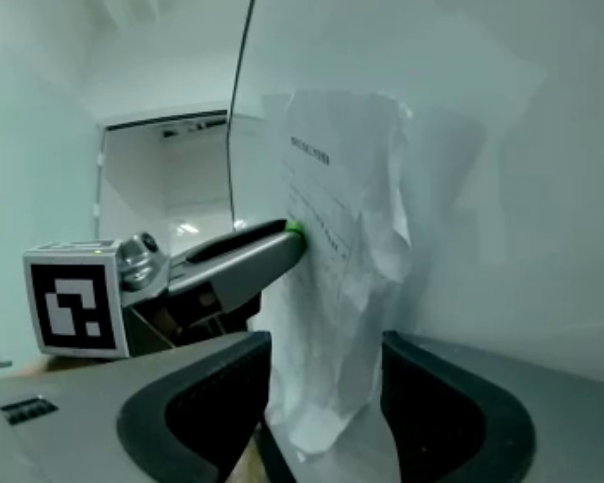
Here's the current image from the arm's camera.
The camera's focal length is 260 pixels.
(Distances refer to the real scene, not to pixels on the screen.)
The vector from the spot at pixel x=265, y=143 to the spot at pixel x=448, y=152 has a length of 0.25 m.
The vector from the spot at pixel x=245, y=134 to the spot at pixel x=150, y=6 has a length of 2.24 m.
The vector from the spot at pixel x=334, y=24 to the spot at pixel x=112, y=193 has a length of 2.07 m.
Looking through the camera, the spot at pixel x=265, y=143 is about 0.29 m away.
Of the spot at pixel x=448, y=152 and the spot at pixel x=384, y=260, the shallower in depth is the spot at pixel x=448, y=152.
